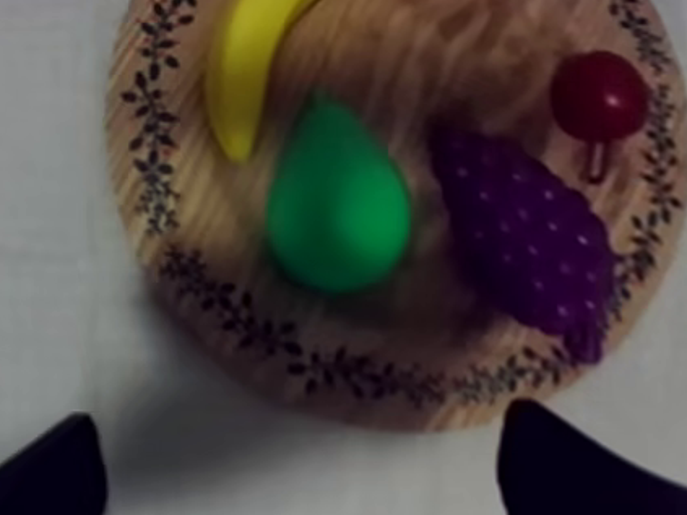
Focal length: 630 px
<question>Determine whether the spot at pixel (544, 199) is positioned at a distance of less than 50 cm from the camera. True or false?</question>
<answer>true</answer>
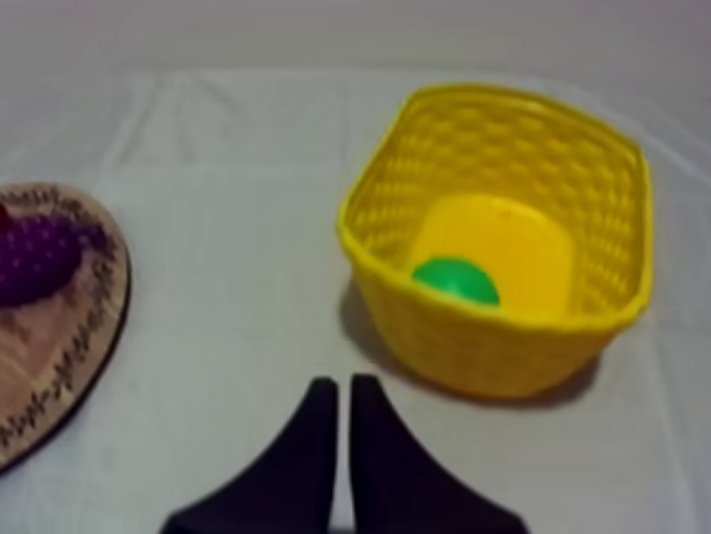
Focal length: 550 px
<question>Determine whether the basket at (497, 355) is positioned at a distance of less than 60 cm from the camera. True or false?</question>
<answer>true</answer>
